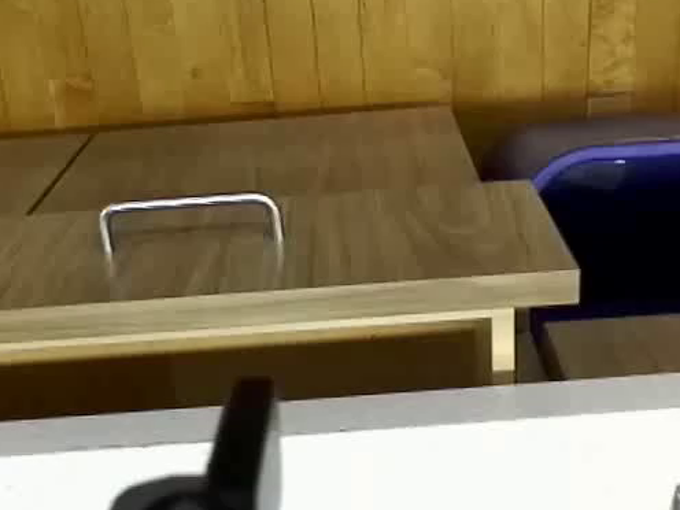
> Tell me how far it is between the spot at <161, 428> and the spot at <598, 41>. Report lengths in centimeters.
92.7 cm
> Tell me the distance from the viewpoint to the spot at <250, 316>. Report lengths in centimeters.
53.6 cm
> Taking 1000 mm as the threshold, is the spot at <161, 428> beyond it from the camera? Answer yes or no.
No
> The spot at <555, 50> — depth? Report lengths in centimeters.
127.2 cm
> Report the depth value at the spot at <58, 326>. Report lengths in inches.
21.1 in
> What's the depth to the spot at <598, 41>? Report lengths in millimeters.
1267 mm
